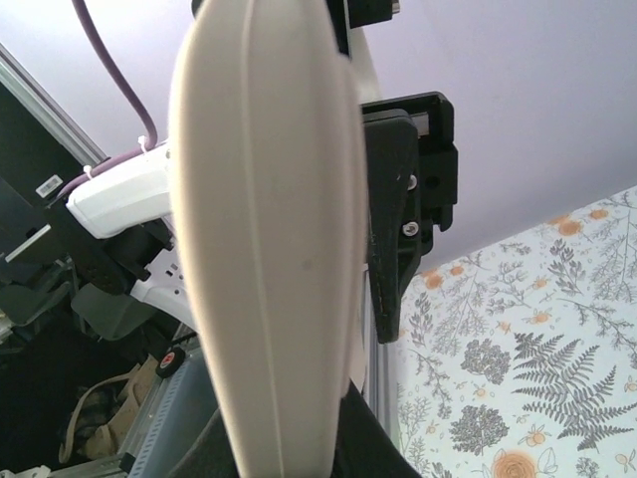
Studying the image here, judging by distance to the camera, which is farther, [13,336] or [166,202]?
[13,336]

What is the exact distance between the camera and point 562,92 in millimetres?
609

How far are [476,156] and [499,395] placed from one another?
0.35 meters

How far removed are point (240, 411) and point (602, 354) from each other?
522 millimetres

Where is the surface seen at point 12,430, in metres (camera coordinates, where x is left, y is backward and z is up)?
(0.960, -1.259, -0.601)

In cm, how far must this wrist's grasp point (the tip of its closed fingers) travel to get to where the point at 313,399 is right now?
3.6

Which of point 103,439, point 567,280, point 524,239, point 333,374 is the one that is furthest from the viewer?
point 103,439

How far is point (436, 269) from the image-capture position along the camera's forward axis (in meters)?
0.72

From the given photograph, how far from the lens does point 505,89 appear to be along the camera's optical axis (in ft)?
2.01

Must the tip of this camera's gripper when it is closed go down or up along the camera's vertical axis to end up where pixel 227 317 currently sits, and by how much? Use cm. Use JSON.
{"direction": "up", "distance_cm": 2.4}

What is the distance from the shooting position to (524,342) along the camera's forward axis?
1.741 ft

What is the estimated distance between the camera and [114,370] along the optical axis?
5.060 feet

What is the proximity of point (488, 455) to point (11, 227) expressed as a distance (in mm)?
3661

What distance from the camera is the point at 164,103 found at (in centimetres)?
66.1

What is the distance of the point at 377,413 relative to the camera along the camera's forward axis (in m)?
0.56

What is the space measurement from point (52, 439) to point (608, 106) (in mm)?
1617

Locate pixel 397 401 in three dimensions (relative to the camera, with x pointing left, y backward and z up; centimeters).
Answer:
(-10.3, -56.8, -21.4)

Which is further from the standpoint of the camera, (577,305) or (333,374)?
(577,305)

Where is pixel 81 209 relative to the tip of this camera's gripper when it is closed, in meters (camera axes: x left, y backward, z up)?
(0.223, -0.299, 0.063)

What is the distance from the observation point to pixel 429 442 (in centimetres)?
50.1

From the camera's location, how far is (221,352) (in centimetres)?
5.8

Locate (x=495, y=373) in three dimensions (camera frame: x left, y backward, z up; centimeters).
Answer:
(-20.9, -52.0, -16.0)

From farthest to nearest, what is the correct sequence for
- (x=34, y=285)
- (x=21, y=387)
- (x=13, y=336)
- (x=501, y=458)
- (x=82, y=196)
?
1. (x=34, y=285)
2. (x=13, y=336)
3. (x=21, y=387)
4. (x=501, y=458)
5. (x=82, y=196)

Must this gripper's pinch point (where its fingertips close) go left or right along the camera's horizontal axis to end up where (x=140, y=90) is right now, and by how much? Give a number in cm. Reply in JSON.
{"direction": "left", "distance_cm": 27.5}

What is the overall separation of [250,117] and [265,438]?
0.04 m

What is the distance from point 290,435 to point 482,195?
27.86 inches

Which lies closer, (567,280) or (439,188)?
(439,188)
